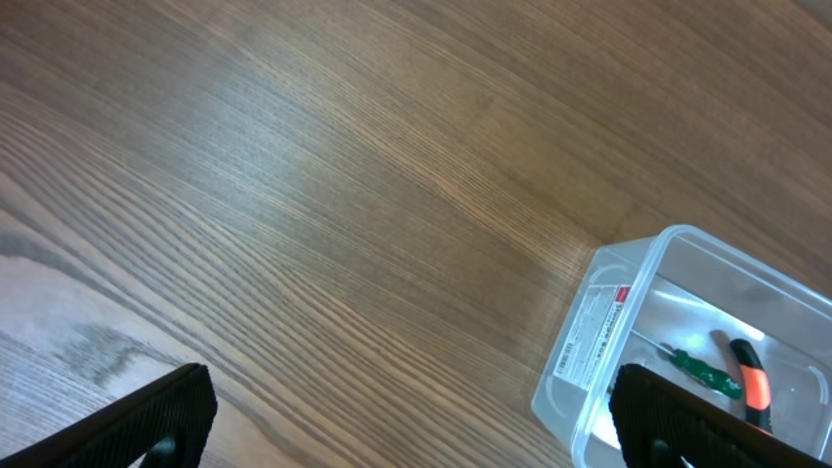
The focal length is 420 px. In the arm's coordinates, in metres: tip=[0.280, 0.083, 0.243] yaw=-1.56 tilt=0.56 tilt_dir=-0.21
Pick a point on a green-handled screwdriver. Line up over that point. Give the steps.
Green-handled screwdriver: at (715, 377)
Going straight down, the gripper lands at: (372, 302)
Gap right in the picture ≈ 0.310 m
Gap up in the picture ≈ -0.067 m
Picture right, in the arm's axes = (cos(yaw), sin(yaw)) = (cos(-1.56), sin(-1.56)) = (0.011, -1.000)
Picture up, in the arm's axes = (-sin(yaw), cos(yaw)) = (1.000, 0.011)
Move = gap right × picture right + gap up × picture up = 0.310 × (0.011, -1.000) + (-0.067) × (1.000, 0.011) = (-0.064, -0.311) m
New position = tip + move = (0.280, 0.083) + (-0.064, -0.311) = (0.216, -0.228) m
Distance to move = √((-0.064)² + (-0.311)²) = 0.318 m
Lined up before moving (within 0.02 m)? 0.318 ≥ 0.02, so no
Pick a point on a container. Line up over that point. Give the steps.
Container: at (674, 286)
Going straight down, the gripper lands at: (372, 302)
Gap right in the picture ≈ 0.276 m
Gap up in the picture ≈ 0.014 m
Picture right, in the arm's axes = (cos(yaw), sin(yaw)) = (cos(-1.56), sin(-1.56)) = (0.011, -1.000)
Picture up, in the arm's axes = (-sin(yaw), cos(yaw)) = (1.000, 0.011)
Move = gap right × picture right + gap up × picture up = 0.276 × (0.011, -1.000) + 0.014 × (1.000, 0.011) = (0.017, -0.276) m
New position = tip + move = (0.280, 0.083) + (0.017, -0.276) = (0.297, -0.193) m
Distance to move = √(0.017² + (-0.276)²) = 0.277 m
Lined up before moving (within 0.02 m)? 0.277 ≥ 0.02, so no
